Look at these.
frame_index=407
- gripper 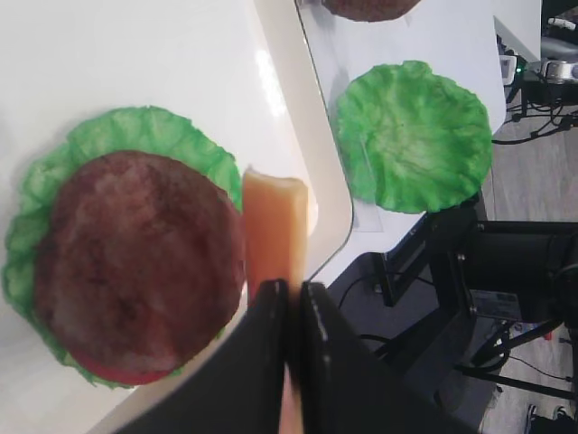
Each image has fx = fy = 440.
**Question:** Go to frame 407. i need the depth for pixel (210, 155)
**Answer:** Around 22.4cm

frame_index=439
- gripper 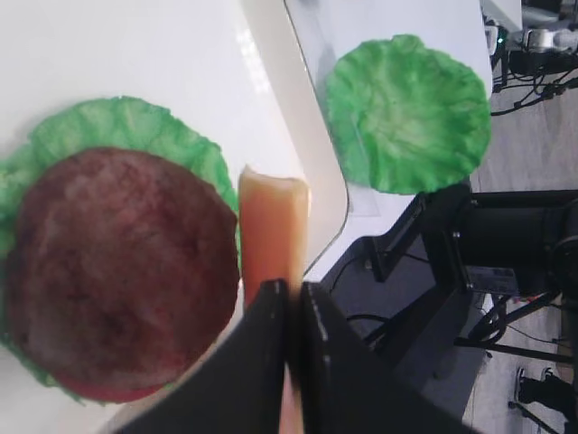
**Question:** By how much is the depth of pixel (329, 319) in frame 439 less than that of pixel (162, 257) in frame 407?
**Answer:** 8.8cm

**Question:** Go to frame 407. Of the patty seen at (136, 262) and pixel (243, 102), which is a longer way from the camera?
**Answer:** Pixel (243, 102)

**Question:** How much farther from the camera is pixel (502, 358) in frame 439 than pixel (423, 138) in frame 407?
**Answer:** 266.8cm

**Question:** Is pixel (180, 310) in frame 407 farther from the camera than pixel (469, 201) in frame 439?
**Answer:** No

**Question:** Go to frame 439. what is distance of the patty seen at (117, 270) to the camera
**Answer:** Around 15.4cm

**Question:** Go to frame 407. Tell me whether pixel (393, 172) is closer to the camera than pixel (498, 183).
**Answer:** Yes

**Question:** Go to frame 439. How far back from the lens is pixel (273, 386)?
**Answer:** Around 7.7cm

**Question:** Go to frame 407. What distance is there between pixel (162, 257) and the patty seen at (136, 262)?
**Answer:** Around 1.1cm

